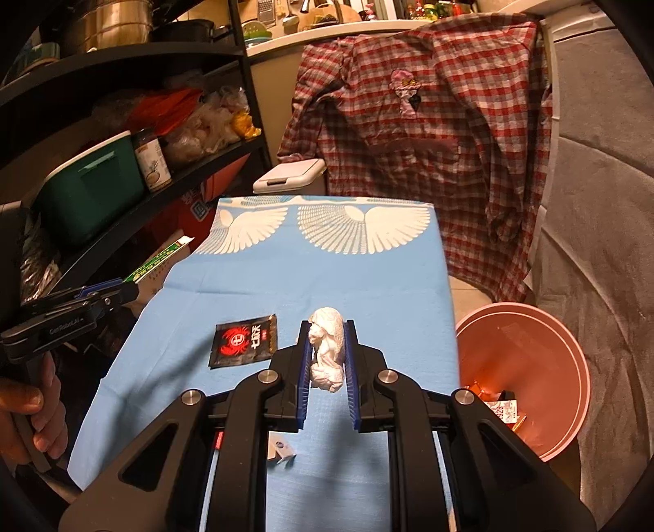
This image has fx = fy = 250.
Out of the spot at <269, 135> and the plaid shirt seen at <425, 135>, which is closer in? -> plaid shirt seen at <425, 135>
Out of the small silver scrap seen at <280, 448> and the red crab seen at <243, 339>, which is closer in? -> small silver scrap
Out of the crumpled white tissue seen at <324, 348> and the spot at <441, 305>, which is closer in? -> crumpled white tissue seen at <324, 348>
Out of the tube seen at <160, 260> and the spot at <502, 169>, which is closer in? -> tube seen at <160, 260>
Out of the spot at <157, 131> and the spot at <379, 113>, which is closer in? -> spot at <157, 131>
Out of the spot at <246, 340> and the spot at <180, 319>, which is closer in? -> spot at <246, 340>
Say how far the spot at <502, 169> is from the plaid shirt seen at <425, 135>. Report lengths in cm. Round it. -> 25
Work out how far the red crab seen at <243, 339> is from the crumpled white tissue seen at <324, 348>. Report lengths in cm. Round it. -> 21
